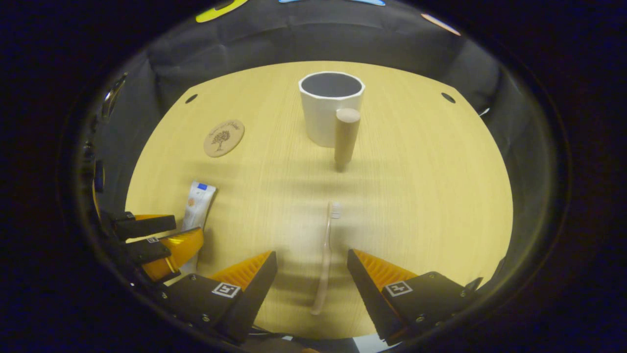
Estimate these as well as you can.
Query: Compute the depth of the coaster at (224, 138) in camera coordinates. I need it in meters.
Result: 0.264 meters
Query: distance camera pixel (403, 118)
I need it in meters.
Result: 0.259 meters
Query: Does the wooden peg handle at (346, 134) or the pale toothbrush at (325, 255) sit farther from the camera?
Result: the pale toothbrush
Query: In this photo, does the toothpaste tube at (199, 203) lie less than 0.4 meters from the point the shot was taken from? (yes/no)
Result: yes
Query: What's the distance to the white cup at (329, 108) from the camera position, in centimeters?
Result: 16.5 centimeters
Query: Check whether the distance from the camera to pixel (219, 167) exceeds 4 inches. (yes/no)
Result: yes
